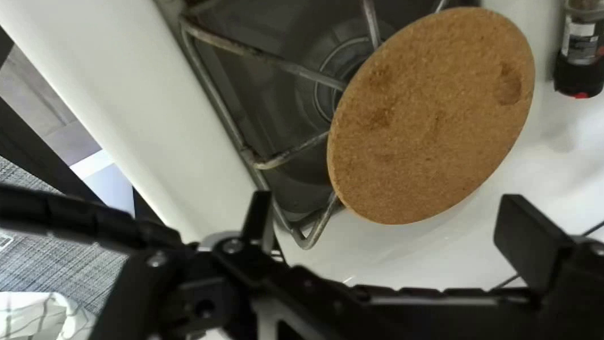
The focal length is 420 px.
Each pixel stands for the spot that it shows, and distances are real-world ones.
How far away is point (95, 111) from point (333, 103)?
0.161m

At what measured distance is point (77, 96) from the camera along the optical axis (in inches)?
9.81

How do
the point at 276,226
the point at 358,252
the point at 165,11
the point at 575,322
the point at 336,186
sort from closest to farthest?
the point at 575,322 → the point at 165,11 → the point at 336,186 → the point at 276,226 → the point at 358,252

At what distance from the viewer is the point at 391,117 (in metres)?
0.292

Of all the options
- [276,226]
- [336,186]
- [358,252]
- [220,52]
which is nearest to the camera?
[220,52]

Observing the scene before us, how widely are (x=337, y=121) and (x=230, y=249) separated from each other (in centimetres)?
17.8

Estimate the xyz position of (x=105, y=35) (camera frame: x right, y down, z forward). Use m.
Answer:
(-0.113, -0.078, 0.241)

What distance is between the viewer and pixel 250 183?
1.098 ft

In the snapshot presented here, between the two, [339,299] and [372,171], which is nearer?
[339,299]

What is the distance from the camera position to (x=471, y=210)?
0.429 m

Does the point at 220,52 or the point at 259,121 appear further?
the point at 259,121

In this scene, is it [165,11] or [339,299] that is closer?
[339,299]

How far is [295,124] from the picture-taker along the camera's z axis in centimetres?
33.8

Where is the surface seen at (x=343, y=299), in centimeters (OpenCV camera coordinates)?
(0.9, 2.7, 8.8)

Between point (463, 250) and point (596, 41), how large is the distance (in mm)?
217

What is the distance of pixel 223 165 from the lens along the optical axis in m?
0.315

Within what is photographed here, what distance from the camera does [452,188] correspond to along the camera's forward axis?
35.9cm

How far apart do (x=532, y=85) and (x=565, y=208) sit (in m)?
0.152

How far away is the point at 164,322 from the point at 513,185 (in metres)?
0.421

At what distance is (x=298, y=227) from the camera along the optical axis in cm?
37.8

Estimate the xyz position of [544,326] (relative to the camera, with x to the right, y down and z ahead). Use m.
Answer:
(0.045, 0.029, 0.078)

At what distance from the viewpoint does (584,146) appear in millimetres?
437

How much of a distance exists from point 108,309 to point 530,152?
0.450m
